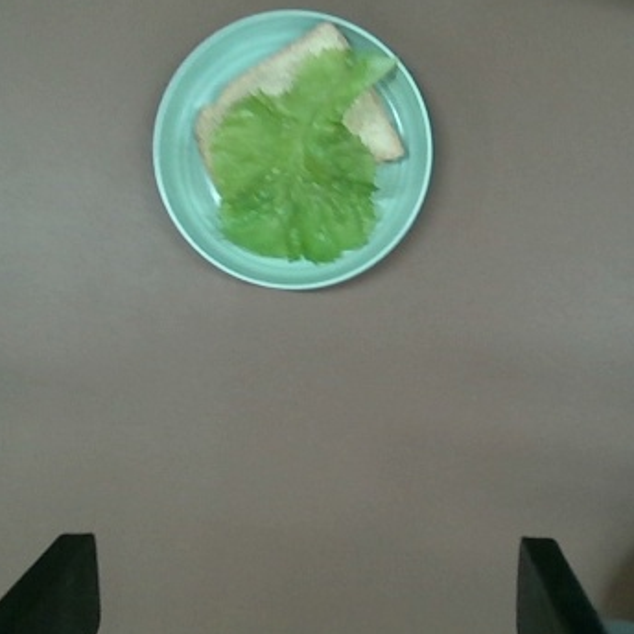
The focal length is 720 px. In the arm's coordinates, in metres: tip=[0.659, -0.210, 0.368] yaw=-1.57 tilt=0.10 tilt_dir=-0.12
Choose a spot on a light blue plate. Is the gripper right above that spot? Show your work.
Light blue plate: at (258, 35)
Going straight down, the gripper lands at: (333, 399)
Gap right in the image ≈ -0.050 m
Gap up in the image ≈ 0.266 m
Image right, in the arm's axes = (cos(yaw), sin(yaw)) = (cos(-1.57), sin(-1.57)) = (0.001, -1.000)
Image up, in the arm's axes = (-sin(yaw), cos(yaw)) = (1.000, 0.001)
Move = gap right · image right + gap up · image up = -0.050 · (0.001, -1.000) + 0.266 · (1.000, 0.001) = (0.266, 0.050) m
Goal = tip + move = (0.659, -0.210) + (0.266, 0.050) = (0.925, -0.160) m
Length of the move = √(0.266² + 0.050²) = 0.271 m
Lined up (within 0.02 m)? 0.271 ≥ 0.02, so no
